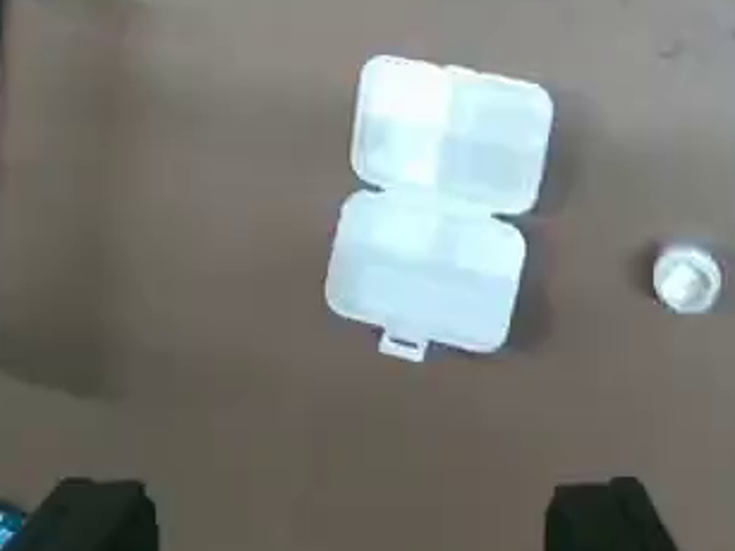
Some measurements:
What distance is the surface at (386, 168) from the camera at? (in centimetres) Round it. 53 centimetres
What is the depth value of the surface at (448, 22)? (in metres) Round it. 0.52 metres
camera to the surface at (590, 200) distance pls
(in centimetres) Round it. 51 centimetres
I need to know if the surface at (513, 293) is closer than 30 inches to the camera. yes
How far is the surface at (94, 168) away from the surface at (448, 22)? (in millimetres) 251 millimetres
